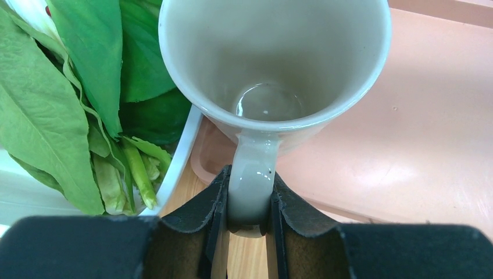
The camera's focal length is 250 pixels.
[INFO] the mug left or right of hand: Right.
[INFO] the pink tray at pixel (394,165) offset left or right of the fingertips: Right 0.13 m.
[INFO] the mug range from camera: 0.20 m.
